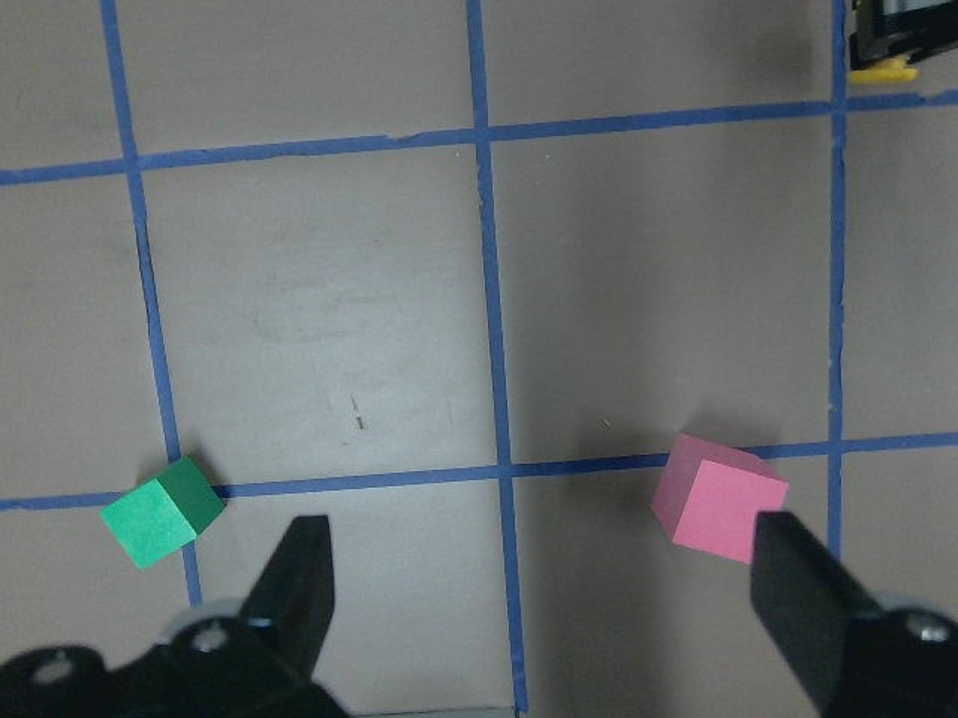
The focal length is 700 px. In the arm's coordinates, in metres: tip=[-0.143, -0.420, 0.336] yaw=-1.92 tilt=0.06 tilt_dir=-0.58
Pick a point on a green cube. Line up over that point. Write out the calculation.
Green cube: pixel (154, 519)
Going straight down, the gripper lands at: (511, 342)
Error right in the picture ≈ -0.236 m
Error up in the picture ≈ -0.108 m
Picture right, in the arm's axes = (cos(yaw), sin(yaw)) = (cos(-1.92), sin(-1.92)) = (-0.342, -0.940)
Picture up, in the arm's axes = (-sin(yaw), cos(yaw)) = (0.940, -0.342)
Move = error right · picture right + error up · picture up = -0.236 · (-0.342, -0.940) + (-0.108) · (0.940, -0.342) = (-0.021, 0.259) m
Target = tip + move = (-0.143, -0.420) + (-0.021, 0.259) = (-0.164, -0.161) m
Length of the move = √((-0.021)² + 0.259²) = 0.260 m
Lined up before the move (within 0.02 m)? 0.260 ≥ 0.02, so no
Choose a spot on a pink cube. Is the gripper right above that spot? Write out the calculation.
Pink cube: pixel (713, 489)
Going straight down, the gripper lands at: (511, 342)
Error right in the picture ≈ 0.126 m
Error up in the picture ≈ -0.089 m
Picture right, in the arm's axes = (cos(yaw), sin(yaw)) = (cos(-1.92), sin(-1.92)) = (-0.342, -0.940)
Picture up, in the arm's axes = (-sin(yaw), cos(yaw)) = (0.940, -0.342)
Move = error right · picture right + error up · picture up = 0.126 · (-0.342, -0.940) + (-0.089) · (0.940, -0.342) = (-0.127, -0.088) m
Target = tip + move = (-0.143, -0.420) + (-0.127, -0.088) = (-0.270, -0.508) m
Length of the move = √((-0.127)² + (-0.088)²) = 0.155 m
Lined up (within 0.02 m)? 0.155 ≥ 0.02, so no
